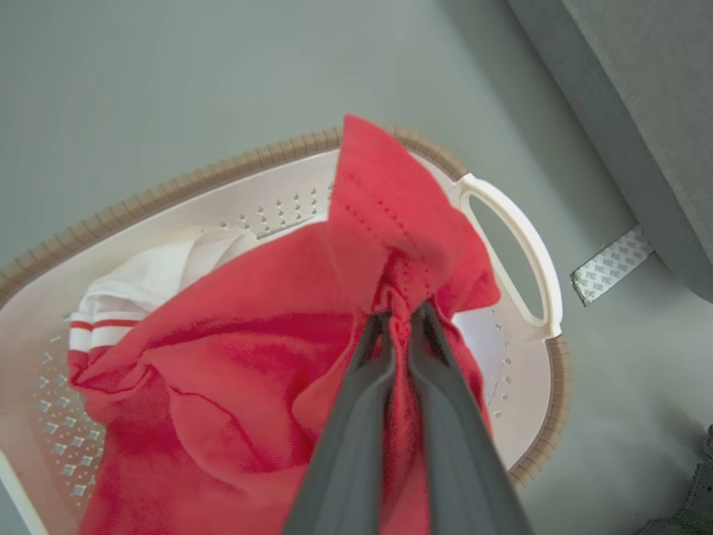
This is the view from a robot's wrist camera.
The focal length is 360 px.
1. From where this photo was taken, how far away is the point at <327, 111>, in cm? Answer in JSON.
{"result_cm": 39.8}
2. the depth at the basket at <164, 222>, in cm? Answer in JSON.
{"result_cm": 21.2}
